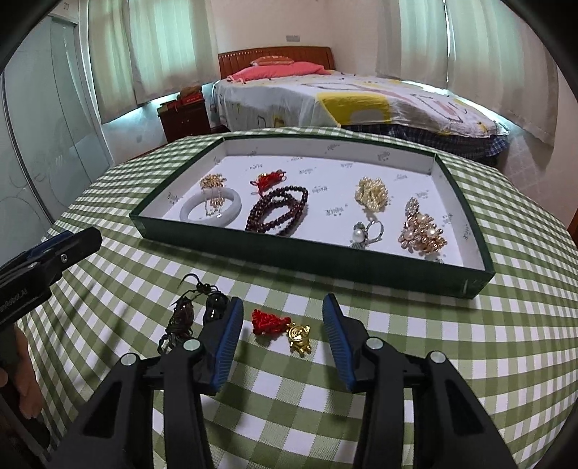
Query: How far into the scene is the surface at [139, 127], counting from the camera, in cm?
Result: about 179.0 cm
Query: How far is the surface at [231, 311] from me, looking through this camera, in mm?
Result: about 104 mm
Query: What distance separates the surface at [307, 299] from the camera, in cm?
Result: about 15.0 cm
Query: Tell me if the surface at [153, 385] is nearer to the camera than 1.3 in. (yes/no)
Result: no
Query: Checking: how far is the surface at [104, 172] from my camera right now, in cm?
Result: about 168.1 cm
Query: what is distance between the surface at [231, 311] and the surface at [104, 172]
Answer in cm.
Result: about 257.3 cm
